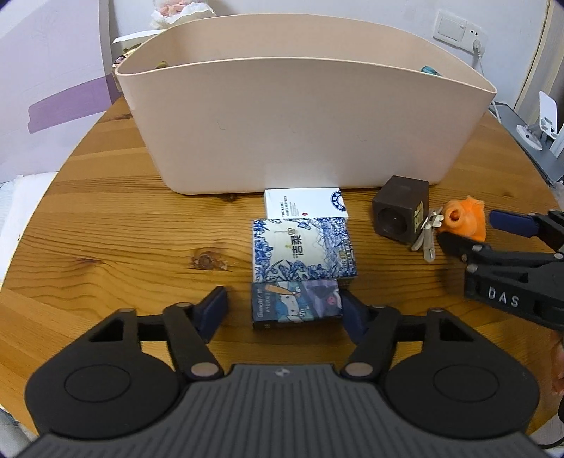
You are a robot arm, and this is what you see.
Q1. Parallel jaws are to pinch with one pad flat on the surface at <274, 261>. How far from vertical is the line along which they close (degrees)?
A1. About 6°

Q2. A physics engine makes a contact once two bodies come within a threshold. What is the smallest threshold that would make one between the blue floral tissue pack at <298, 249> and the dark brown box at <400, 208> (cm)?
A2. About 2.5 centimetres

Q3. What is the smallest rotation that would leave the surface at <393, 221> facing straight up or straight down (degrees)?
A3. About 89°

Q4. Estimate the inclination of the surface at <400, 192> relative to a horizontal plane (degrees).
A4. About 23°

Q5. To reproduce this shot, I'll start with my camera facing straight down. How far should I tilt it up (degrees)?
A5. About 36°

